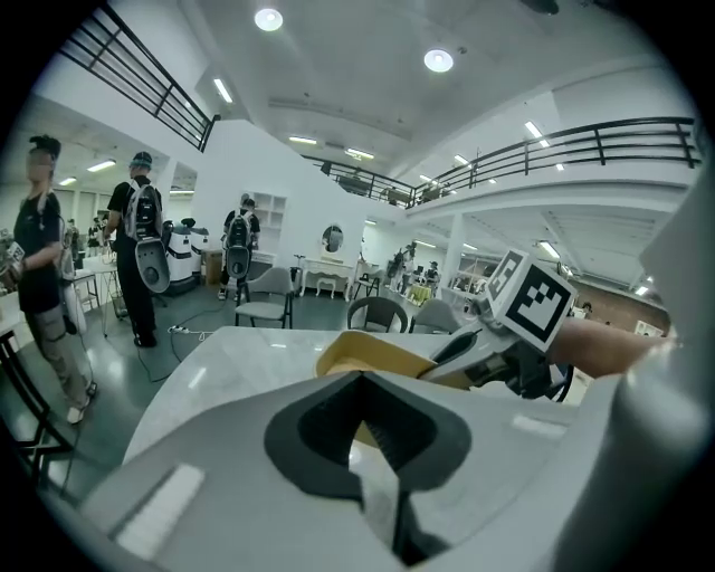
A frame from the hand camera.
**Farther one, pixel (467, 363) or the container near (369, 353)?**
The more distant is the container near (369, 353).

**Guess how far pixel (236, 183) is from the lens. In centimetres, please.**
Approximately 252.0 centimetres.

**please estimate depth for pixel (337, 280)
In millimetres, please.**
About 3437 millimetres from the camera.

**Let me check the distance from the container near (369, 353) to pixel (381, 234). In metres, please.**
5.451 metres or so.

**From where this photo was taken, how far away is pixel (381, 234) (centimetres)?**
It's about 527.6 centimetres away.

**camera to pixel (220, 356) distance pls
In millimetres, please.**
Roughly 370 millimetres from the viewpoint.

